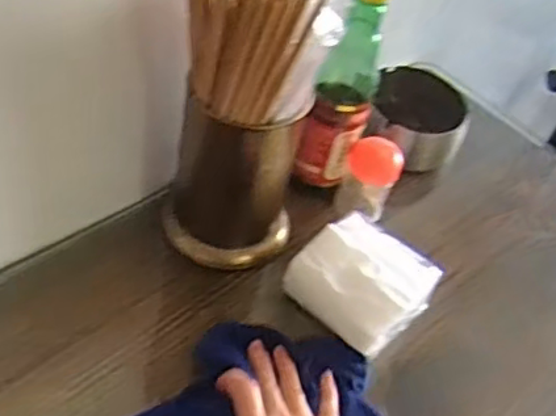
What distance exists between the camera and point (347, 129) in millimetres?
672

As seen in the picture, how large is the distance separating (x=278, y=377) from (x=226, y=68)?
0.24 metres

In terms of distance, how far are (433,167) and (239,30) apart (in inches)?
15.17

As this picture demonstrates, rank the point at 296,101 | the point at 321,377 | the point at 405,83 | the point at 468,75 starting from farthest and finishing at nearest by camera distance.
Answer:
the point at 468,75
the point at 405,83
the point at 321,377
the point at 296,101

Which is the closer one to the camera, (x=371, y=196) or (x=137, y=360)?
(x=137, y=360)

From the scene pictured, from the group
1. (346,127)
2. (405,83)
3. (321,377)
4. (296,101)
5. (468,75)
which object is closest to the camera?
(296,101)

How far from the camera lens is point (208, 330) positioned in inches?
23.97

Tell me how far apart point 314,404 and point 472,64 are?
94.7 cm

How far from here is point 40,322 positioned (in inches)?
23.90

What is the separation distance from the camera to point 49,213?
0.62 metres

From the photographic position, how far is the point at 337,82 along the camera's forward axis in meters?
0.65

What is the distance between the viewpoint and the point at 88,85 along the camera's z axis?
1.838 feet

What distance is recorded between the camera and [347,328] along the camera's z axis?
0.60 meters

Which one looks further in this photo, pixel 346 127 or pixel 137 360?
pixel 346 127

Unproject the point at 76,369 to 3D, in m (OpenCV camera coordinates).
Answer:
(-0.156, 0.125, 0.578)

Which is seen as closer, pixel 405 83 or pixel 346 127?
pixel 346 127

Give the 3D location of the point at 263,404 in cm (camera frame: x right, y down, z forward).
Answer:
(-1.1, 14.1, 54.1)

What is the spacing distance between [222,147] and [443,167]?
0.31m

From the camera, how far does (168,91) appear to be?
1.980 ft

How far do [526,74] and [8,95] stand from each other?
1.14m

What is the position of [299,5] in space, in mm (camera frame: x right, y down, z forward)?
(13, -124, 454)

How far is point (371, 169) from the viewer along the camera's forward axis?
67.7cm

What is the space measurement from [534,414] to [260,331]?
0.23 metres
